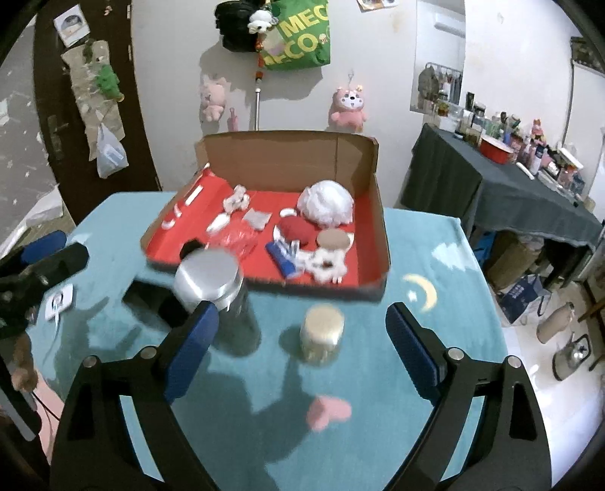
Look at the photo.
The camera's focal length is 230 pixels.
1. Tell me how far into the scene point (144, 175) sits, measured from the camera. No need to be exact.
139 cm
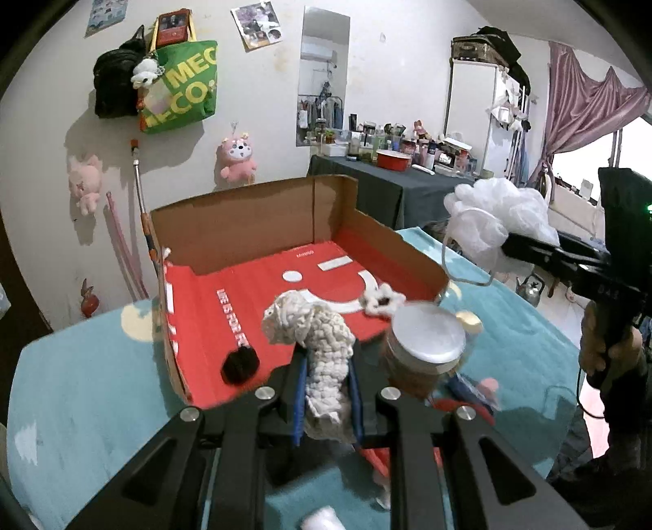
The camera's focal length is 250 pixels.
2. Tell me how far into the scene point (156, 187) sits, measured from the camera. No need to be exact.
90 cm
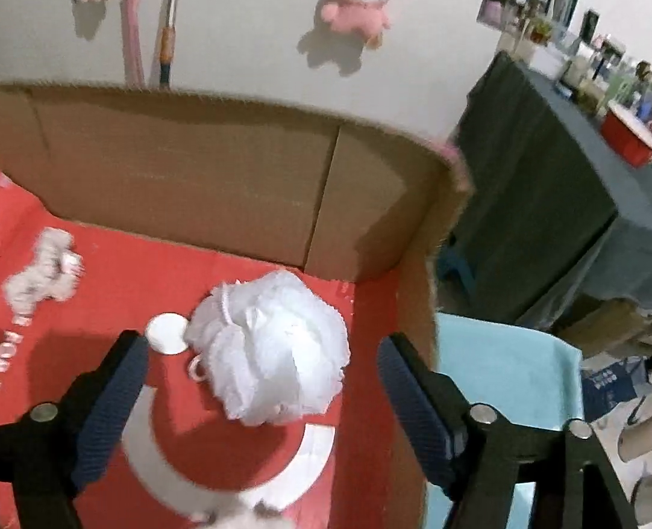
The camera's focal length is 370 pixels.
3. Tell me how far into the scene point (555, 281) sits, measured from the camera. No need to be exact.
58 cm
